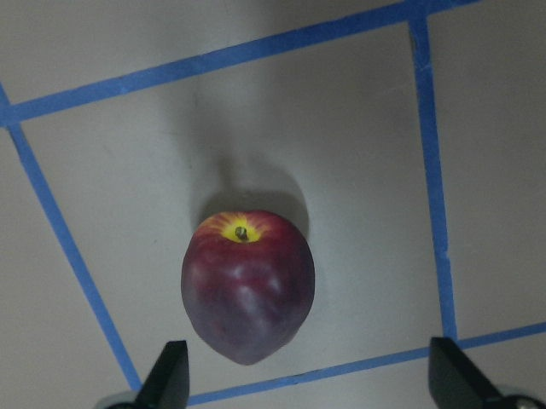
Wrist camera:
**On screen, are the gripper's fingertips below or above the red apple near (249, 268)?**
The gripper's fingertips appear below the red apple near (249, 268) in the picture.

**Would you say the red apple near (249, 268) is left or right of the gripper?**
Going by the photo, left.

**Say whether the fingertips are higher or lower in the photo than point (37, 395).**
The fingertips are higher in the photo.

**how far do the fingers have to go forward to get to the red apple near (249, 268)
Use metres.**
Looks like 0.039 m.

